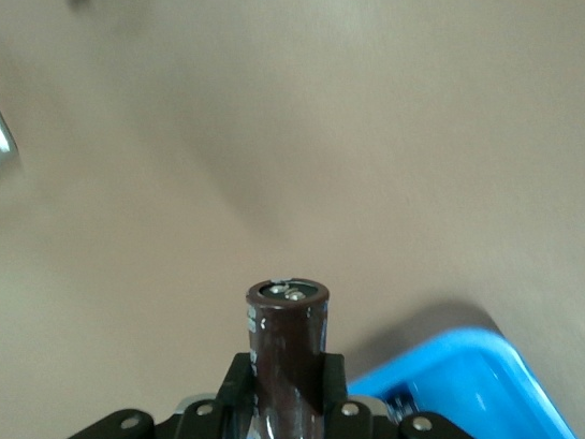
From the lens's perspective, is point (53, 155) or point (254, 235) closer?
point (254, 235)

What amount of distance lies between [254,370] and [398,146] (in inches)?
7.83

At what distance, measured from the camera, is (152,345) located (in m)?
0.369

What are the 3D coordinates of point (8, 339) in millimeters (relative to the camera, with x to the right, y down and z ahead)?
(-273, 116, 407)

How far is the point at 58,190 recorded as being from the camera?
0.369 m

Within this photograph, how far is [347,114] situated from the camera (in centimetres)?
30.0

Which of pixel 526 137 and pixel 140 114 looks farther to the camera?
pixel 140 114

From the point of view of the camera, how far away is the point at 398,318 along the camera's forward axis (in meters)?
0.311

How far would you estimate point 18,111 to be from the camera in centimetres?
36.8

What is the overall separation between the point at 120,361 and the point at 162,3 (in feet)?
0.992

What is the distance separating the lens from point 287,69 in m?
0.306

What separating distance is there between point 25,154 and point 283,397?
1.123ft

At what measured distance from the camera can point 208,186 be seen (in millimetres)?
334

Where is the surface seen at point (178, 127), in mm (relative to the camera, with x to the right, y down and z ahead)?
(-89, -72, 333)

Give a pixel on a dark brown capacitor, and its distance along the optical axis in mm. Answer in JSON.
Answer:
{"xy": [287, 369], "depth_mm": 145}

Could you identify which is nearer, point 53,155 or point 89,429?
point 89,429

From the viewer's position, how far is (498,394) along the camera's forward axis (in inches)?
11.69

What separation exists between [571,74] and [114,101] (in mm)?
333
